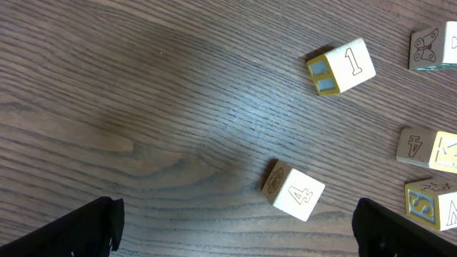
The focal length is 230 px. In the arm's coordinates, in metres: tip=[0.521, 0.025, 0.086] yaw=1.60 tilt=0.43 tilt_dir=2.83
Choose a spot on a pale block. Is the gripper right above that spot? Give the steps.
Pale block: pixel (293, 190)
Where the gripper would land: (211, 166)
Offset right in the picture ~ 0.055 m
Offset up in the picture ~ -0.012 m
Picture right, in the arm's axes = (cos(yaw), sin(yaw)) = (cos(1.60), sin(1.60)) = (-0.029, 1.000)
Picture up, in the arm's axes = (-sin(yaw), cos(yaw)) = (-1.000, -0.029)
Move = offset right * picture right + offset up * picture up = 0.055 * (-0.029, 1.000) + (-0.012) * (-1.000, -0.029) = (0.010, 0.055) m
Target = tip + move = (0.521, 0.025) + (0.010, 0.055) = (0.531, 0.080) m
Length of the move = sqrt(0.010**2 + 0.055**2) = 0.056 m
Lined up (within 0.02 m)? 0.056 >= 0.02, so no
